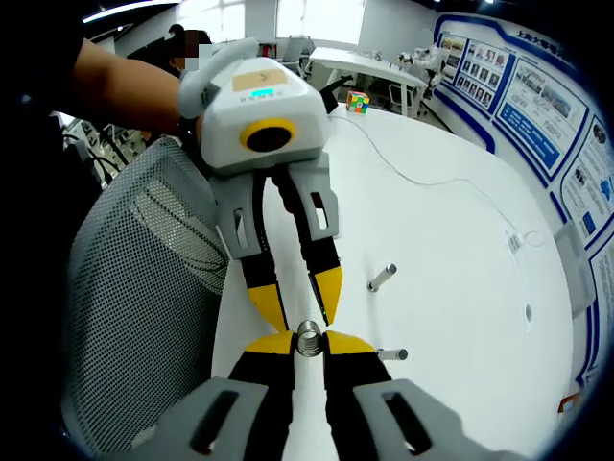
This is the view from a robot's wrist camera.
Which is closer to the camera if you compare point (227, 86) and point (465, 182)?
1: point (227, 86)
2: point (465, 182)
1
Please report the distance between the lens and point (277, 88).
1: 15 cm
2: 3 cm
3: 2 cm
4: 7 cm
4
Which is the more faraway one, point (442, 104) or point (374, 247)?
1: point (374, 247)
2: point (442, 104)
2
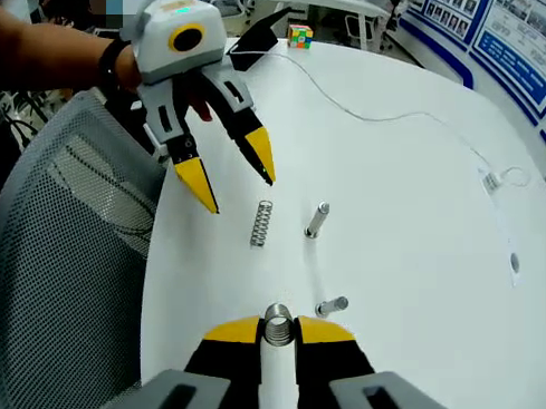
Which is closer to the camera if you compare point (371, 385) and point (339, 339)?
1: point (339, 339)
2: point (371, 385)
2
Please report the distance between the lens and point (441, 41).
1: 123 cm
2: 185 cm
2
Which is the more faraway one, point (112, 241) or point (145, 38)?
1: point (145, 38)
2: point (112, 241)
2
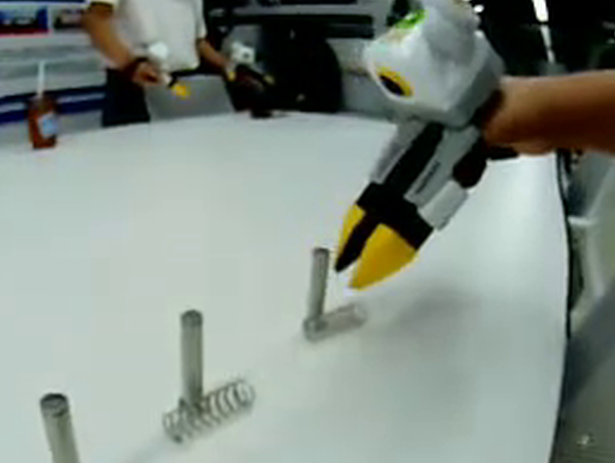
Which is closer to the camera if you compare point (194, 404) and point (566, 366)?
1: point (194, 404)
2: point (566, 366)
1
Please report the distance between the lens and point (29, 91).
1: 220 cm
2: 1040 cm
3: 2261 cm
4: 479 cm
1
Which is the more faraway one, point (87, 366) or point (518, 254)?
1: point (518, 254)
2: point (87, 366)
1
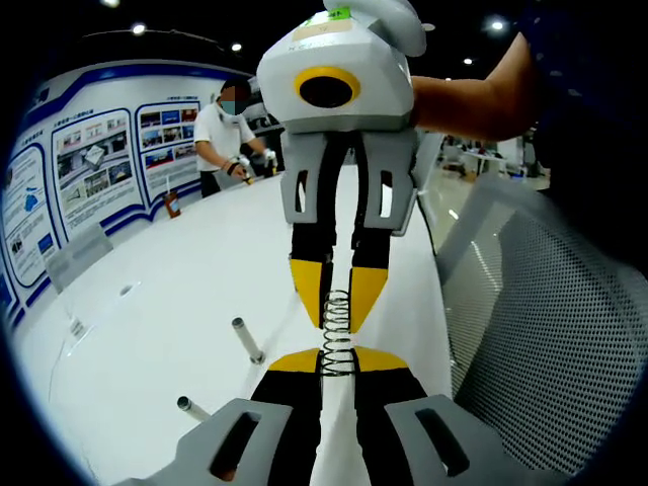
Which is closer to the camera if you compare point (284, 236) and point (402, 319)?
1: point (284, 236)
2: point (402, 319)
2
Please report the distance between the lens and point (303, 86).
1: 13 cm
2: 7 cm
2
Which is the more faraway one, point (156, 246) or point (242, 359)?
1: point (242, 359)
2: point (156, 246)
2
